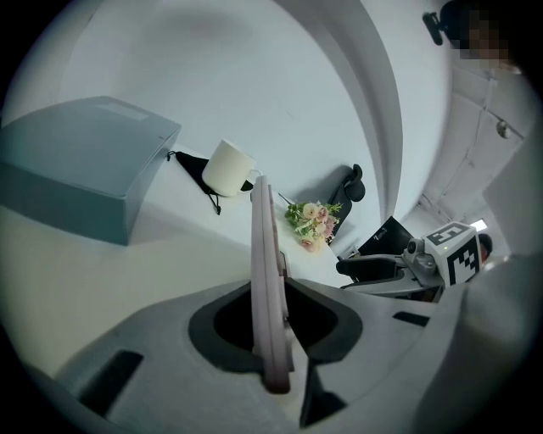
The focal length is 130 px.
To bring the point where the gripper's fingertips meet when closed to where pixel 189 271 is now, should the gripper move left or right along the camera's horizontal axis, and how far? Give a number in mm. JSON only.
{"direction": "left", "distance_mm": 94}

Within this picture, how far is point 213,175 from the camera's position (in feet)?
0.718

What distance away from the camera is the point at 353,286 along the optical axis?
0.381 feet

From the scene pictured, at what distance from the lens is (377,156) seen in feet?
2.465

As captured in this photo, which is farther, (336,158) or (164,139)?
(336,158)

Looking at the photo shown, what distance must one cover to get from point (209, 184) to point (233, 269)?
16.5 cm

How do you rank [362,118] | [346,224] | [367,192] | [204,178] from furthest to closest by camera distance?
[346,224] → [367,192] → [362,118] → [204,178]

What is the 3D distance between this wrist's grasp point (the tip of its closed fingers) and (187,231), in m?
0.125

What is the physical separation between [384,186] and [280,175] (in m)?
1.341

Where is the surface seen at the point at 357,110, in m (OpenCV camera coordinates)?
(0.425, -0.525, 0.460)

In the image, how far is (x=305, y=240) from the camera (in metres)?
0.319

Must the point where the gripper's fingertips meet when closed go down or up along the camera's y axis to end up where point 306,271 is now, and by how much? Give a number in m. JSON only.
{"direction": "down", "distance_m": 0.068}

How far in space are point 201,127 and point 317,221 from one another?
452mm

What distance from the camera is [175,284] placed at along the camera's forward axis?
0.094m

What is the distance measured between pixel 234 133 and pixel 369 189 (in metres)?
1.225

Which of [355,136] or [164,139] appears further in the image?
[355,136]

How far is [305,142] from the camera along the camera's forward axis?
50.7 centimetres

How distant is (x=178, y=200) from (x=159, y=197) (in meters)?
0.029

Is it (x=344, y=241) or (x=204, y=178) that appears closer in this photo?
(x=204, y=178)

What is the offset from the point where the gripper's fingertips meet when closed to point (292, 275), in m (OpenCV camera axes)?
(0.028, 0.056, 0.109)

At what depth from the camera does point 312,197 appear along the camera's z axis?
78.0 centimetres

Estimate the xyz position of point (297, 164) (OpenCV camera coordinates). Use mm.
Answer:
(117, -242, 569)

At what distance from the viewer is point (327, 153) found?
0.585m

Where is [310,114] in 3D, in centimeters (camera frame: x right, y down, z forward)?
(15.5, -40.6, 42.5)

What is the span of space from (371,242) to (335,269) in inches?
44.66

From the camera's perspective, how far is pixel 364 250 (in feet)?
3.706

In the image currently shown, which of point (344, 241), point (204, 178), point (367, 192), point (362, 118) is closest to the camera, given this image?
point (204, 178)
